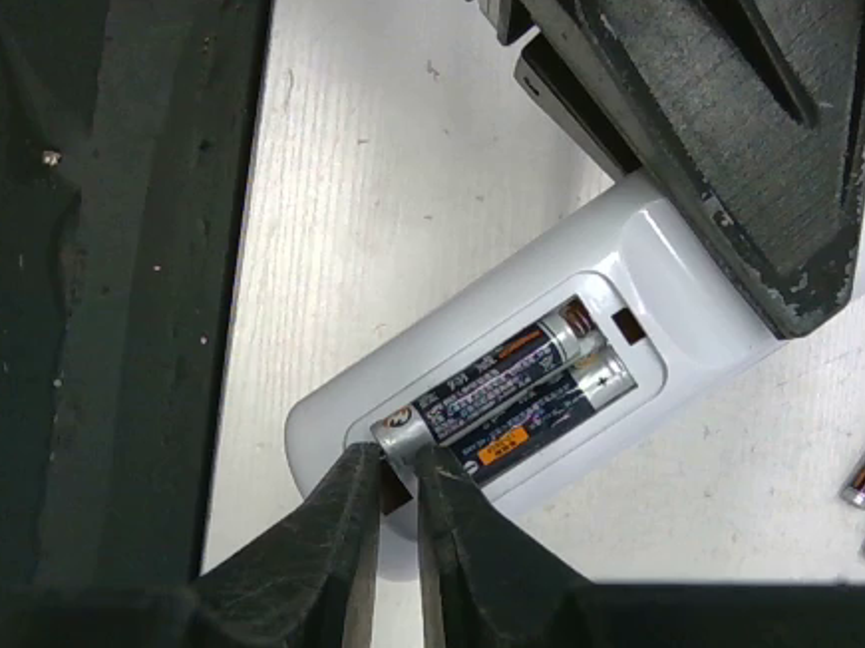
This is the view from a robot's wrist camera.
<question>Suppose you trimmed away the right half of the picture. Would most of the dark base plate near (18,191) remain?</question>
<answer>yes</answer>
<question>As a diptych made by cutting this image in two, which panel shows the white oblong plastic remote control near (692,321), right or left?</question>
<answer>right</answer>
